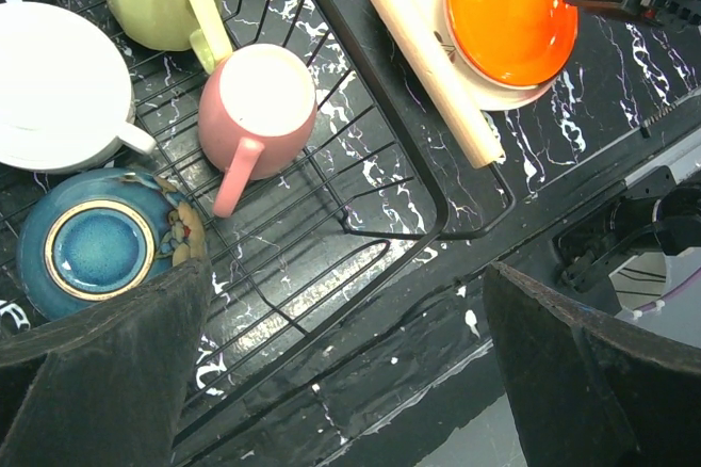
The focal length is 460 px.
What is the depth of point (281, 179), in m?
0.407
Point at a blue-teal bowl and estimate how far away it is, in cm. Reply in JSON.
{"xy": [111, 229], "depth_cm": 27.8}
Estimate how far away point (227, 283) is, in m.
0.386
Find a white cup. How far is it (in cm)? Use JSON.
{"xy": [33, 87], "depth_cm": 28.2}
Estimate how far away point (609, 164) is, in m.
0.543
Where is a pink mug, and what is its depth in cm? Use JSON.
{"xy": [259, 96], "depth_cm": 27.5}
